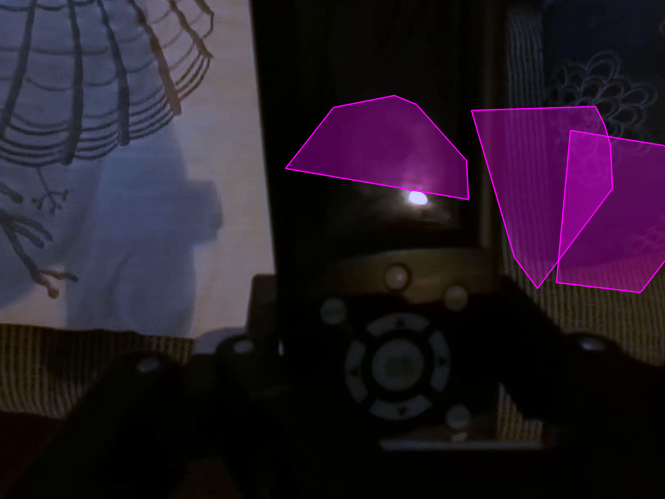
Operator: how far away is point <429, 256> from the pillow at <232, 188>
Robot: Close to 18.2 centimeters.
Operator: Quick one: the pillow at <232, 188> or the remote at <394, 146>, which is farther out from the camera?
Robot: It's the pillow.
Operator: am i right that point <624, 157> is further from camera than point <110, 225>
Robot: yes
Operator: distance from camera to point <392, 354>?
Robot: Somewhere near 14.7 centimeters.
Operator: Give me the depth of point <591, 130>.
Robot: It's roughly 45.6 centimeters from the lens.
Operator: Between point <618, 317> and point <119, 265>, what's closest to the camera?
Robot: That's point <119, 265>.
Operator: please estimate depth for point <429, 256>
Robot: Its depth is about 14.4 centimeters.
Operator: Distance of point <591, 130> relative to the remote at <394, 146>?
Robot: I get 36.9 centimeters.
